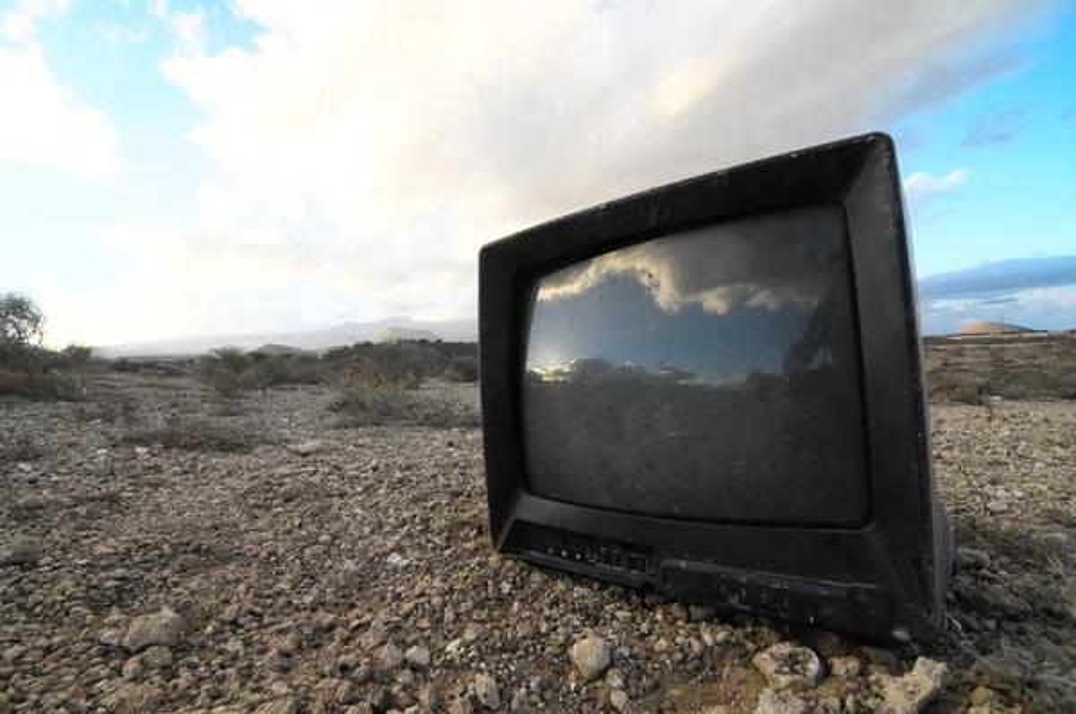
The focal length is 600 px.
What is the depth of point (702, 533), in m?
0.463
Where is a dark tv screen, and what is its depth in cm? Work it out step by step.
Pixel: (702, 377)
Opposite edges: (522, 406), (856, 352)
Size in pixels = √((856 − 522)² + (406 − 352)²) = 338 px
Actual size ≈ 25.9 cm
Depth = focal length × actual size ÷ size in pixels = 600 × 25.9 ÷ 338 = 46.0 cm
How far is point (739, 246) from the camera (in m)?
0.445
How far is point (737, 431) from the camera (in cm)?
44.6
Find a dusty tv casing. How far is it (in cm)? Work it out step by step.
Pixel: (737, 553)
Opposite edges: (612, 205), (892, 639)
Size in pixels = √((892 − 612)² + (639 − 205)²) = 516 px
Actual size ≈ 36.1 cm
Depth = focal length × actual size ÷ size in pixels = 600 × 36.1 ÷ 516 = 42.0 cm
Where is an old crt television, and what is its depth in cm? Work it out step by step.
Pixel: (723, 395)
Opposite edges: (526, 230), (945, 589)
Size in pixels = √((945 − 526)² + (589 − 230)²) = 552 px
Actual size ≈ 41.3 cm
Depth = focal length × actual size ÷ size in pixels = 600 × 41.3 ÷ 552 = 44.9 cm
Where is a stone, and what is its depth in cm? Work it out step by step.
Pixel: (789, 666)
Opposite edges: (752, 659), (820, 673)
Size in pixels = √((820 − 752)² + (673 − 659)²) = 69 px
Actual size ≈ 4.9 cm
Depth = focal length × actual size ÷ size in pixels = 600 × 4.9 ÷ 69 = 42.6 cm
